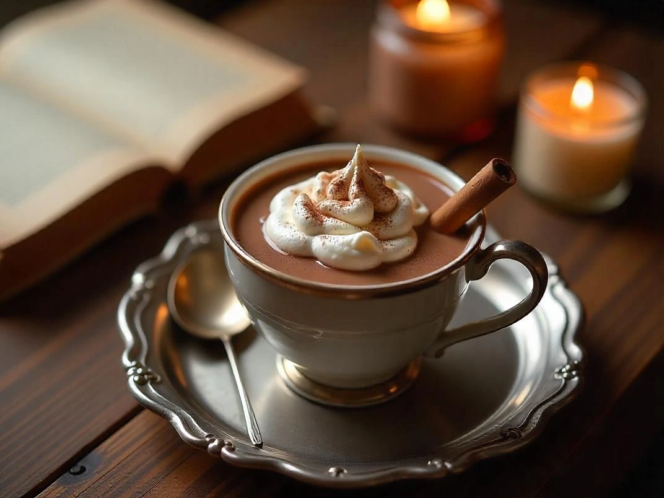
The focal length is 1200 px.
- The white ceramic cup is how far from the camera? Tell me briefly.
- Depth: 43.0 centimetres.
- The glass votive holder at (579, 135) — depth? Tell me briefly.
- Depth: 58.2 centimetres.
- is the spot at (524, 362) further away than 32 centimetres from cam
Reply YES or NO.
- YES
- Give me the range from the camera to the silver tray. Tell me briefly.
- 46.0 centimetres or so.
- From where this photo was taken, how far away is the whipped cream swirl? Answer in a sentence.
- The whipped cream swirl sits about 45.4 centimetres away.
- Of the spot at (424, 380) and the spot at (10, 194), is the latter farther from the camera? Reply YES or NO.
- YES
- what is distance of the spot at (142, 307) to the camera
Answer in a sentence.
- I'd say 51.2 centimetres.
